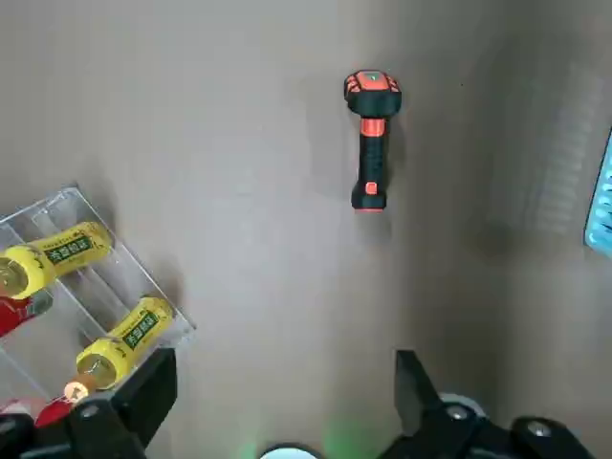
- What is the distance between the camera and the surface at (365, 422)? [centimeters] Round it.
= 68
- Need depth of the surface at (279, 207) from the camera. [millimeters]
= 593
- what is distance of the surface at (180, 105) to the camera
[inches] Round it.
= 22
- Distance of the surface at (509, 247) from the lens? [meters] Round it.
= 0.59
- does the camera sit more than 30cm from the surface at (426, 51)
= Yes.
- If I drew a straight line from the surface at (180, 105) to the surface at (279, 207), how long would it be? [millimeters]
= 215
